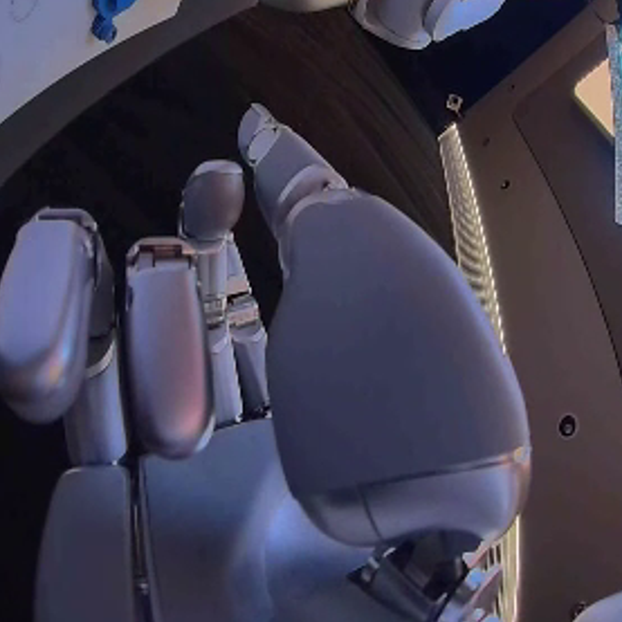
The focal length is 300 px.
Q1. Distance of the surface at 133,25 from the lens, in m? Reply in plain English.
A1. The distance from the camera to the surface at 133,25 is 0.236 meters.

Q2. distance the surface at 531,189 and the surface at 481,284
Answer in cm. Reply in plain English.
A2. As the crow flies, the surface at 531,189 to the surface at 481,284 is 65.6 centimeters.

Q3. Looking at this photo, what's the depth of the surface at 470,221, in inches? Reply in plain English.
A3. The surface at 470,221 sits 78.3 inches from the camera.

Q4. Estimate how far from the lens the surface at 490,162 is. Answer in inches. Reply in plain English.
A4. The surface at 490,162 lies at roughly 79.6 inches from the camera.

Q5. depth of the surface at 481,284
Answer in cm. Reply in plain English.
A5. The depth of the surface at 481,284 is 172.7 centimeters.

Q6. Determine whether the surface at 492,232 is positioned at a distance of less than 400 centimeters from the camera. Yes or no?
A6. Yes

